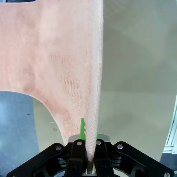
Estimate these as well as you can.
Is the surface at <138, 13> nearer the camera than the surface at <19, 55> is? yes
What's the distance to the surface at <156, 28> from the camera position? 41.6 centimetres
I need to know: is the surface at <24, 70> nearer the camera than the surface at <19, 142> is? yes
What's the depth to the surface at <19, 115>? 166.1 centimetres
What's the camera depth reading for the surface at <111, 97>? 49.3 centimetres
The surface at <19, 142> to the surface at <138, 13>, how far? 214.6 centimetres
